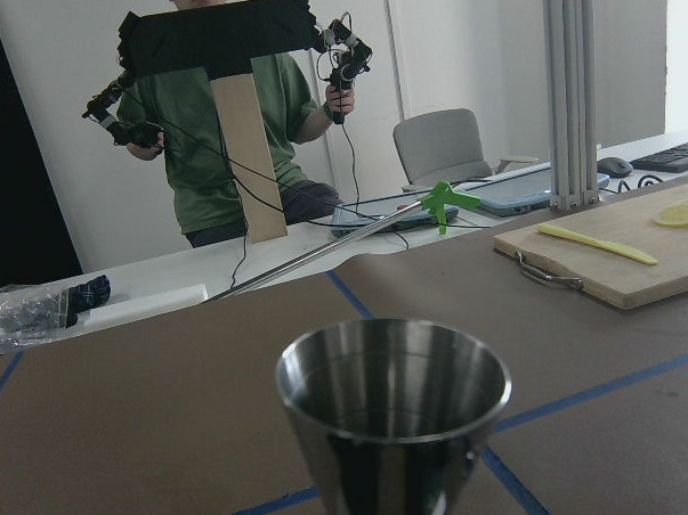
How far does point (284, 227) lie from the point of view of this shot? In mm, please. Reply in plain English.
Point (284, 227) sits 1308 millimeters from the camera.
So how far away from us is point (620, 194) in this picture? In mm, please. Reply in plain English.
Measured from the camera, point (620, 194) is 824 millimeters away.
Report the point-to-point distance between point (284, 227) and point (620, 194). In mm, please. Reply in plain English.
In the real scene, point (284, 227) and point (620, 194) are separated by 752 millimeters, point to point.
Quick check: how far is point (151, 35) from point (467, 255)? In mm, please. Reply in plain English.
The distance of point (151, 35) from point (467, 255) is about 863 millimeters.
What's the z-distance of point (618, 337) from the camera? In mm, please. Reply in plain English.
Point (618, 337) appears at a camera distance of 460 millimeters.
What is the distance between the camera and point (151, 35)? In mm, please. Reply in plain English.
From the look of it, point (151, 35) is 1138 millimeters from the camera.
